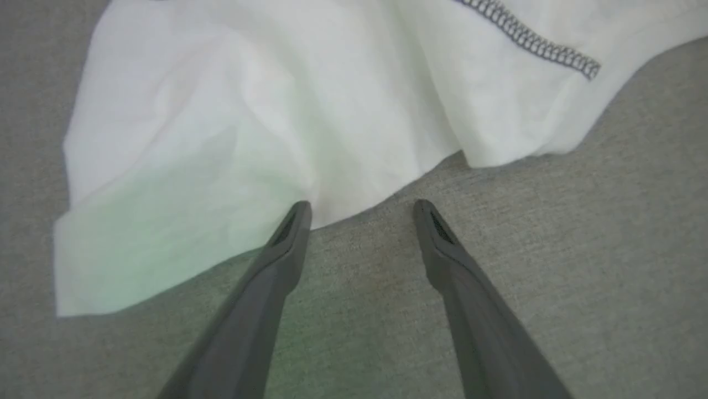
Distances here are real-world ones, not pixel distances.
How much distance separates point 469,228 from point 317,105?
7.8 centimetres

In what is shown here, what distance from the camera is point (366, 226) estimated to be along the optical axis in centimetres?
11.0

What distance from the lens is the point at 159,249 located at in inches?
4.15

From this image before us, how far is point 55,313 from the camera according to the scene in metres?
0.118

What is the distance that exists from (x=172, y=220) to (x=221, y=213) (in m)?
0.019

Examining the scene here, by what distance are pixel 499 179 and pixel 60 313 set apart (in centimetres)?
20.2

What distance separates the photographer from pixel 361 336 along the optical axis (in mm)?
107

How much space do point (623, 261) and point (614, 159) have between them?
4.3 centimetres

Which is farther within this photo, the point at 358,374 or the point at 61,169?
the point at 61,169

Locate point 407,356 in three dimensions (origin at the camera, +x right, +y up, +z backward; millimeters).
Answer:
(22, -66, -106)

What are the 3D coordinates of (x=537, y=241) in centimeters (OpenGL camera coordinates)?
(7.6, -2.1, -10.9)

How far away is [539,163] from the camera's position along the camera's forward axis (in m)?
0.113

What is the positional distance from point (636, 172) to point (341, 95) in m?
0.131

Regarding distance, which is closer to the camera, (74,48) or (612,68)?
(612,68)

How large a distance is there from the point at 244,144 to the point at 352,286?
2.79 inches

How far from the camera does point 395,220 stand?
0.110 metres

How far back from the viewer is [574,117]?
0.356 ft

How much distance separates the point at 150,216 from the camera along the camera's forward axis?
0.106 meters

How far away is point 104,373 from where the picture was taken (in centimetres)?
11.2

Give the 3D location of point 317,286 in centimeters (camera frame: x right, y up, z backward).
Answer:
(-1.4, -3.9, -10.9)

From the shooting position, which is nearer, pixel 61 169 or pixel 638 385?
pixel 638 385
